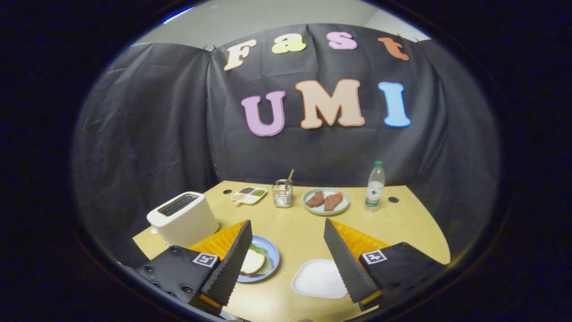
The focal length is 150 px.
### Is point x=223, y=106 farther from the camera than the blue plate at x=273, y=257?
Yes.

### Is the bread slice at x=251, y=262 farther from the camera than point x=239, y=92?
No.

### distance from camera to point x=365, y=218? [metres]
About 0.453 m.

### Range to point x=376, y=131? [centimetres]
About 62.5 cm.

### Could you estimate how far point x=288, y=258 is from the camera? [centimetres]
About 33.3 cm.

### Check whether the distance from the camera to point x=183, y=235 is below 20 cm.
No.

